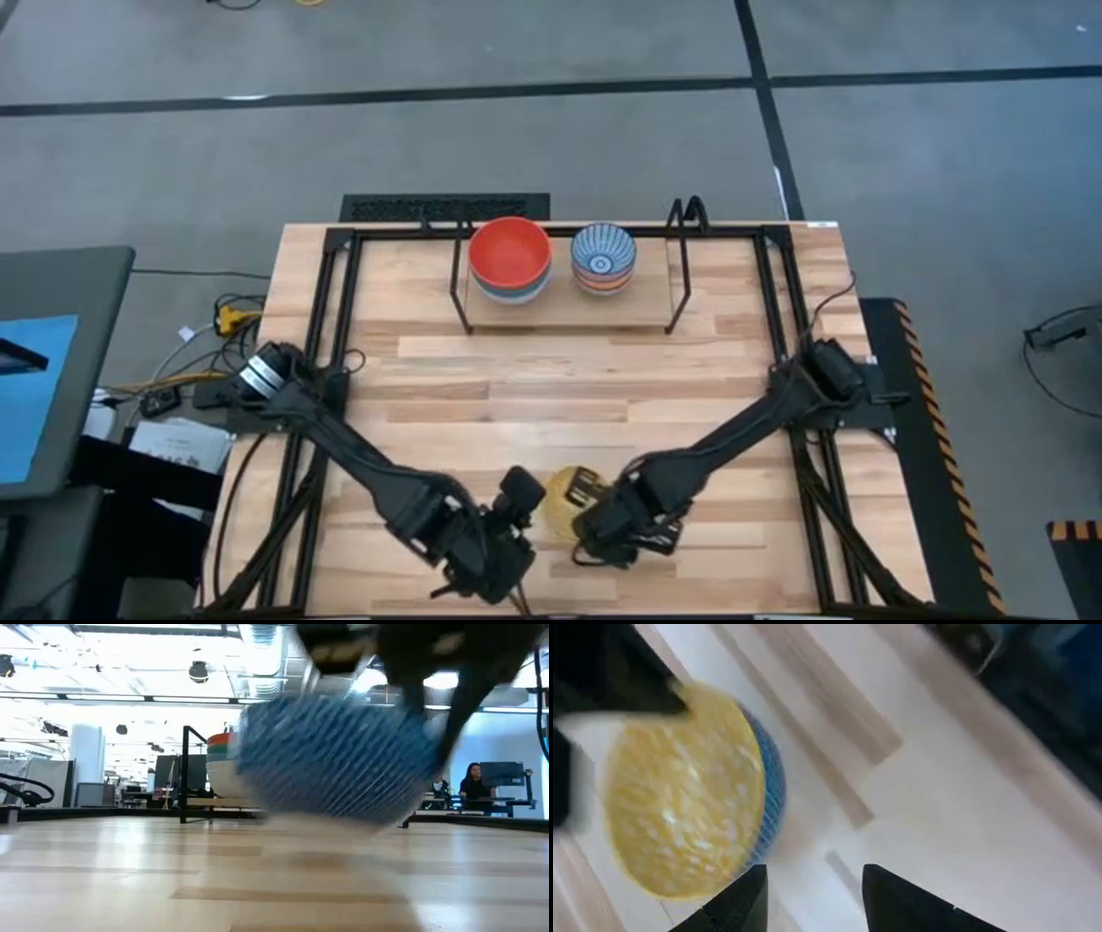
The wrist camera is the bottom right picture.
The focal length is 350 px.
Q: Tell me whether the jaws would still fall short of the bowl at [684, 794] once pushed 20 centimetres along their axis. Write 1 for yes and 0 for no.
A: 0
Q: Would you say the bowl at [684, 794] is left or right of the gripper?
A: left
